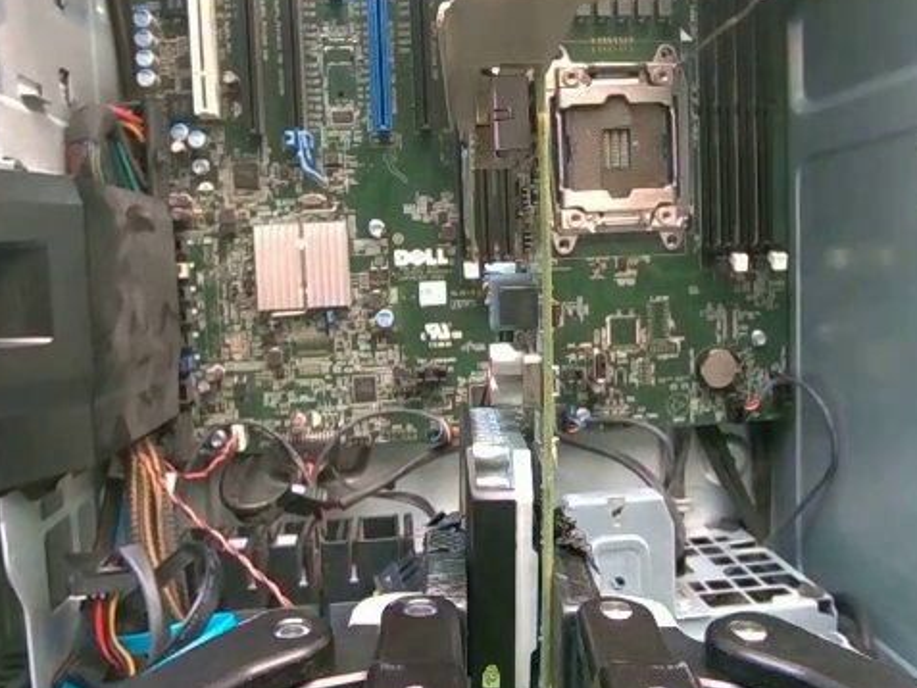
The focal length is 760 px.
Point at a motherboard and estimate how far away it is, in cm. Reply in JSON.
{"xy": [360, 239], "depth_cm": 37.2}
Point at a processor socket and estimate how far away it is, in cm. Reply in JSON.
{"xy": [619, 114], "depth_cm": 37.7}
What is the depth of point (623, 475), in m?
0.40
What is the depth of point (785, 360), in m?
0.40
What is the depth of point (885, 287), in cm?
31.9
